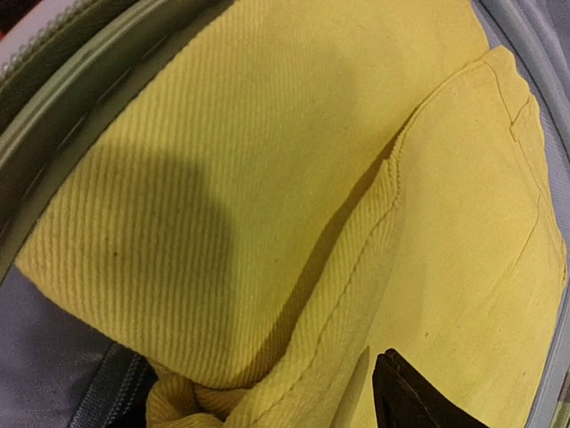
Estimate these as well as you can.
Query: Pixel column 364, row 220 farther than pixel column 249, row 395 by?
Result: 27 millimeters
Query: Compare the depth of pixel column 223, row 292 and pixel column 402, row 351; which is closer to the camera?
Result: pixel column 223, row 292
Query: Based on this photo, what's the distance between pixel column 402, row 351 and pixel column 207, row 296?
Result: 87 millimeters
Query: Depth estimate for pixel column 327, row 106, please.
Result: 79 millimeters
